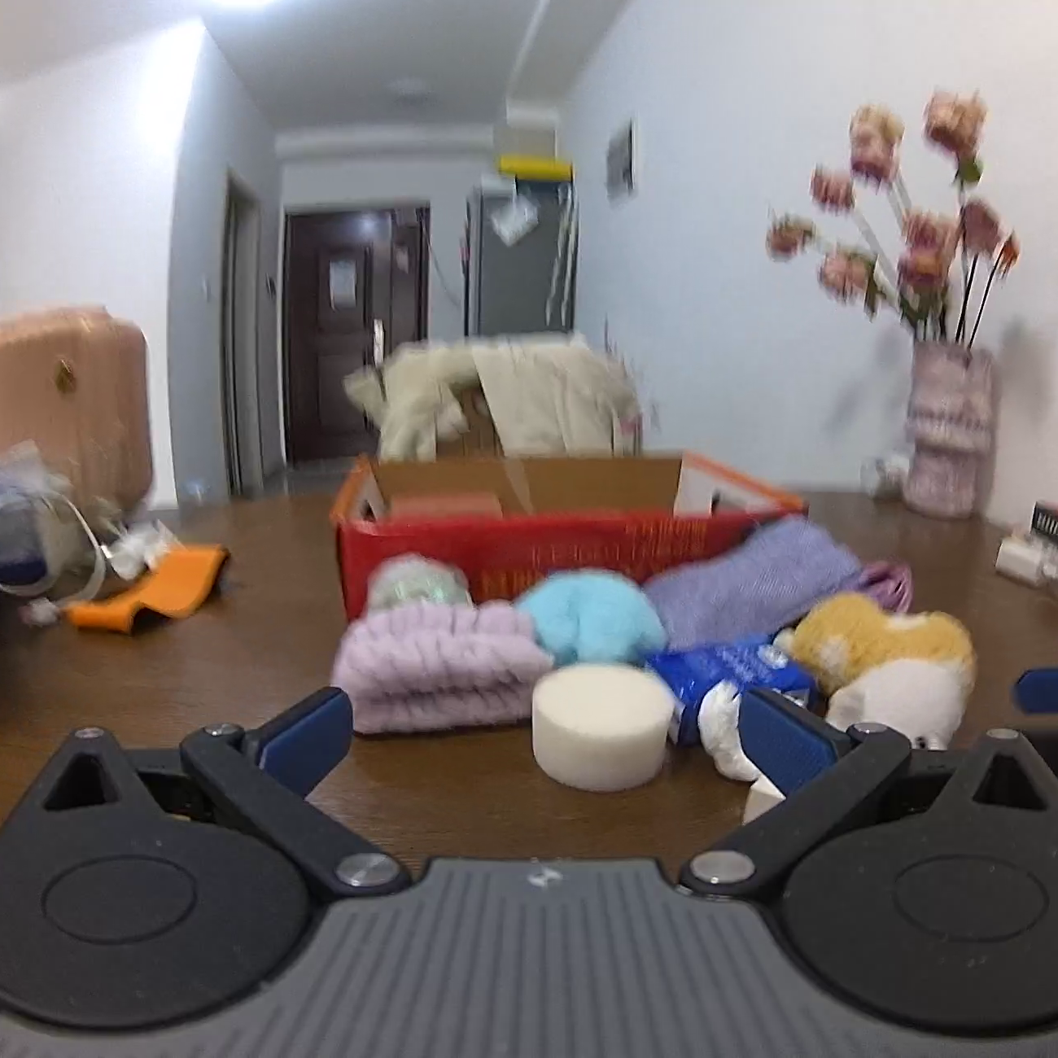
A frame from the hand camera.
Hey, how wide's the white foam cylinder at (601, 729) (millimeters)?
Approximately 61mm.

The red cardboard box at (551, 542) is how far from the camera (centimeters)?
Approximately 39.6cm.

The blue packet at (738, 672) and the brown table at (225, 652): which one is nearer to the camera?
The blue packet.

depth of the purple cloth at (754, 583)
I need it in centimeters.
Approximately 34.2cm.

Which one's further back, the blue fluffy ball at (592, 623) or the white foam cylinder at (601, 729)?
The blue fluffy ball.

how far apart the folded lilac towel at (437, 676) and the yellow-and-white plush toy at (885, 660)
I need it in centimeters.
Approximately 21.0cm.

